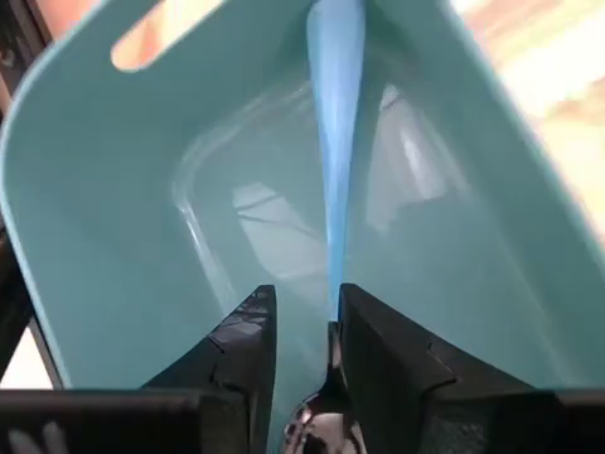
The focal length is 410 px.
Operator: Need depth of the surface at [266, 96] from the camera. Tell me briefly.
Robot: Somewhere near 18.1 centimetres.
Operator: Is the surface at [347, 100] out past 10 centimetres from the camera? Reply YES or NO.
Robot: YES
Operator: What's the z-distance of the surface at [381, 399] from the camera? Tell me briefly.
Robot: Around 7.5 centimetres.
